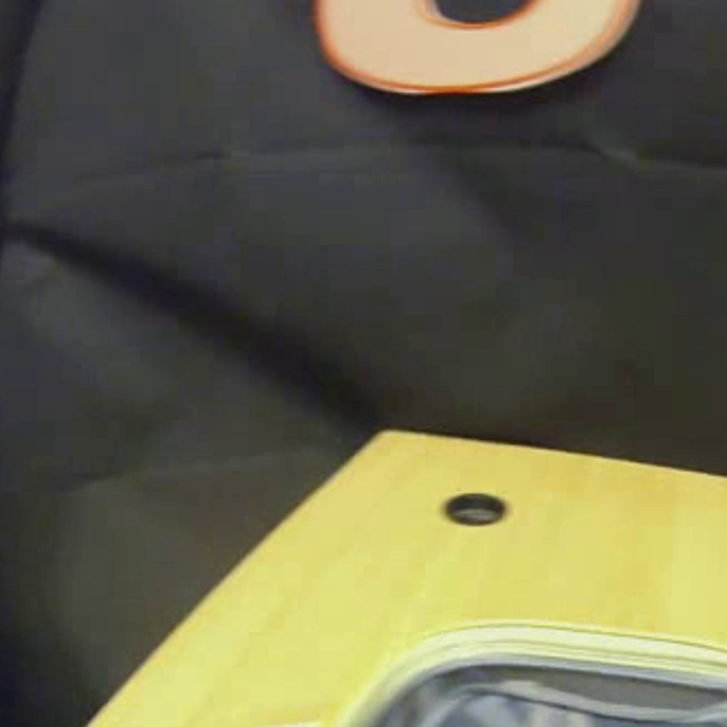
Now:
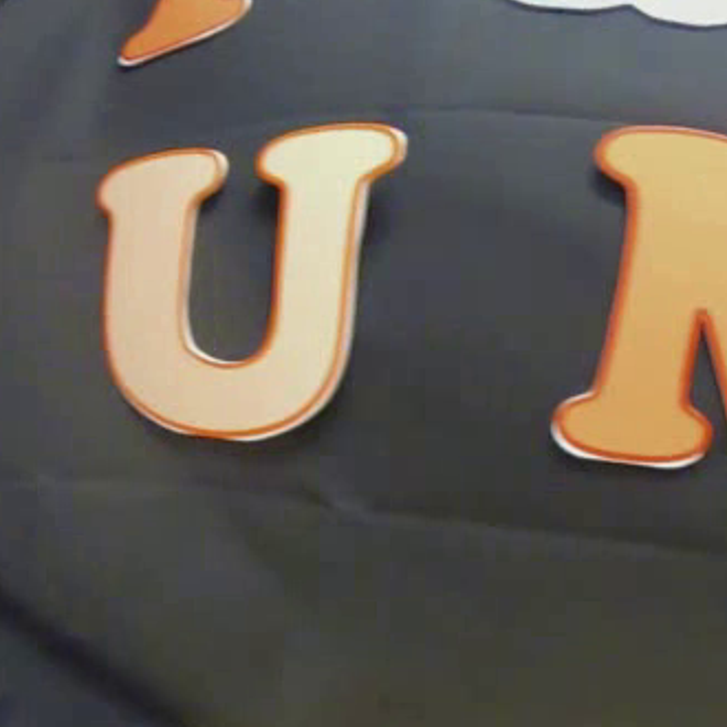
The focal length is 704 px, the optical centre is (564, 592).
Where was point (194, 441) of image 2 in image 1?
[432, 101]
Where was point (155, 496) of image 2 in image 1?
[378, 156]
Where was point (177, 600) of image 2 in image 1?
[395, 268]
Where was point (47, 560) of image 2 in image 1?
[233, 242]
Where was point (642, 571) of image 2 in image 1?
out of view
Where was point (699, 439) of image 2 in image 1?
out of view
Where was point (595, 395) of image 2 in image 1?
out of view
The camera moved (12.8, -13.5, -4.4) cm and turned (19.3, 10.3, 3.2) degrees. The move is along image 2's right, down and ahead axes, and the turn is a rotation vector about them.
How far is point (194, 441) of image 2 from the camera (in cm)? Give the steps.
Match in image 1: (432, 101)
Lens distortion: too large to triangulate
Depth by eye ≈ 59.3 cm
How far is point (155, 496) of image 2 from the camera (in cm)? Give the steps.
Match in image 1: (378, 156)
Lens distortion: too large to triangulate
Depth by eye ≈ 61.6 cm
